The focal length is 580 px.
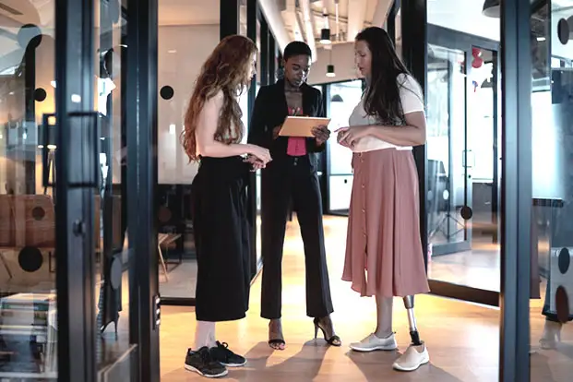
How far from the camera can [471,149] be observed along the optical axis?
4.45m

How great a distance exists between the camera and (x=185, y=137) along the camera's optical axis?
8.85ft

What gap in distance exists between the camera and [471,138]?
4461mm

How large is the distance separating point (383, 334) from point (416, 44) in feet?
7.07

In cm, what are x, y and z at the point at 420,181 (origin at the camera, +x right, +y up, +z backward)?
(94, 7, -404)

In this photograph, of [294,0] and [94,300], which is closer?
[94,300]

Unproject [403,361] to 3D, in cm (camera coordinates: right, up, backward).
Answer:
(56, -82, -277)

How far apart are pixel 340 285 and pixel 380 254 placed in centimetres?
223

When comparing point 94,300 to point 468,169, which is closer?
point 94,300

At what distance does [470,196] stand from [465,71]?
100cm

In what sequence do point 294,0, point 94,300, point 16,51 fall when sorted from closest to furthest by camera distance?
1. point 94,300
2. point 16,51
3. point 294,0

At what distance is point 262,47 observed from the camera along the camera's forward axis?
233 inches

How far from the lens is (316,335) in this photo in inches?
129

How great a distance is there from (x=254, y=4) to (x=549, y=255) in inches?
142

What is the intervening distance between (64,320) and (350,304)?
9.42 feet

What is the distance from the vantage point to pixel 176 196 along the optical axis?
450cm

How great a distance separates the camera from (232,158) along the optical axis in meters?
2.64

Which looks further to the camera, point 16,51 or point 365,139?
point 365,139

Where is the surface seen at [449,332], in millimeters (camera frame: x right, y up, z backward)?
(960, -832, -3395)

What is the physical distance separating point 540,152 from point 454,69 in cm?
273

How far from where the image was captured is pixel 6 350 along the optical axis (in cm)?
211

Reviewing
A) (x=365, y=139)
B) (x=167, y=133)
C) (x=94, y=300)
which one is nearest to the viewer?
(x=94, y=300)

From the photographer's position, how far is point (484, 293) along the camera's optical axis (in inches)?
160
